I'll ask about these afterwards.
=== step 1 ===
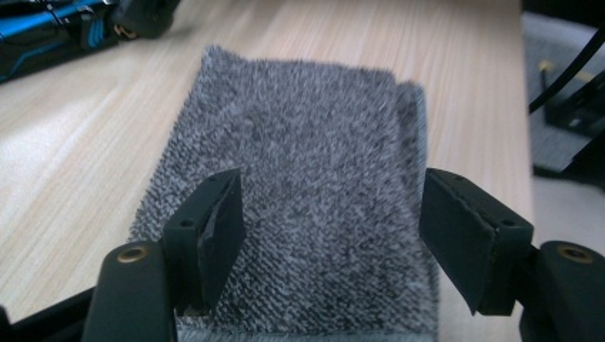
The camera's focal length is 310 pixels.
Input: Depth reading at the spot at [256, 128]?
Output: about 15.5 cm
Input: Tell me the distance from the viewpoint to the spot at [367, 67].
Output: about 19.6 cm
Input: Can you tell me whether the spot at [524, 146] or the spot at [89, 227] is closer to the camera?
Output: the spot at [89, 227]
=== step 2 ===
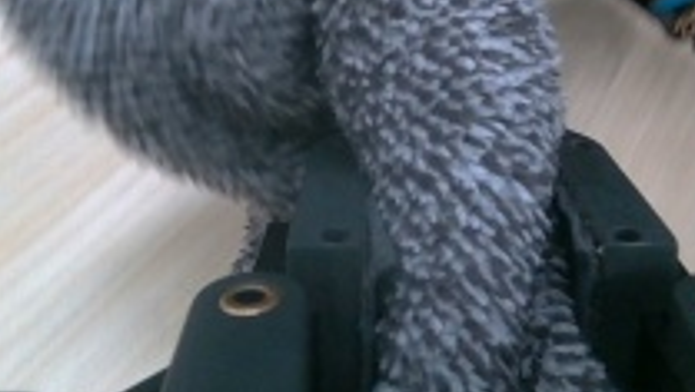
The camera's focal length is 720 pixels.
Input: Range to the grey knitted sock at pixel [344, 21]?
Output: about 8.6 cm
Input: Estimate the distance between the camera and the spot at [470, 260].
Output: about 7.8 cm
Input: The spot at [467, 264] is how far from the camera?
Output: about 7.8 cm
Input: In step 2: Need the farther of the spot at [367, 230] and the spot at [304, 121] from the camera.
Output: the spot at [304, 121]
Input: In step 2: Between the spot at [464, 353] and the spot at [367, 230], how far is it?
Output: about 1.6 cm
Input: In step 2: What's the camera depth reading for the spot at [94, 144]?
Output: about 21.6 cm
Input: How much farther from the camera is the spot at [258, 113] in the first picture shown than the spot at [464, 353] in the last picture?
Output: 8.4 cm
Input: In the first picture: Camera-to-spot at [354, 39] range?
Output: about 20.9 cm
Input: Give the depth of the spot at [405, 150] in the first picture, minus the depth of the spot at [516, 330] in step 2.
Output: 7.6 cm
